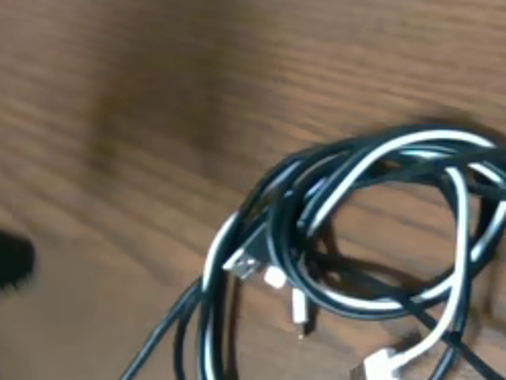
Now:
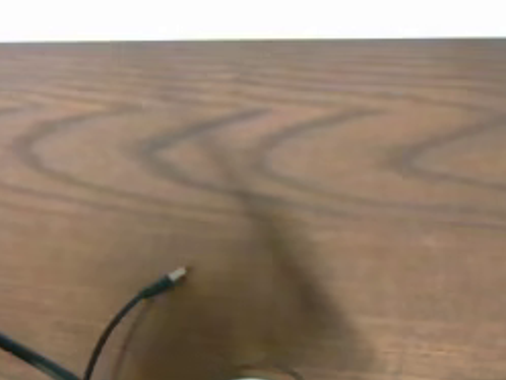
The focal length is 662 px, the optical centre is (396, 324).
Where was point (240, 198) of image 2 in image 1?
out of view
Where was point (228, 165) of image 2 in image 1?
out of view
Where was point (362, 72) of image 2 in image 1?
out of view
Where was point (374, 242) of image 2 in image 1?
out of view
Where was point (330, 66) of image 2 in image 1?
out of view
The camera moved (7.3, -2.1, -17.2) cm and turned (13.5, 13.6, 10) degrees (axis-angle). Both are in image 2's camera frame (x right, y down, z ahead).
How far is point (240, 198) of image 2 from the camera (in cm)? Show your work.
Match in image 1: out of view, so can't triangulate
Estimated depth ≈ 48.9 cm
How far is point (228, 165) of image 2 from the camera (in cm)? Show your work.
Match in image 1: out of view, so can't triangulate
Estimated depth ≈ 49.9 cm
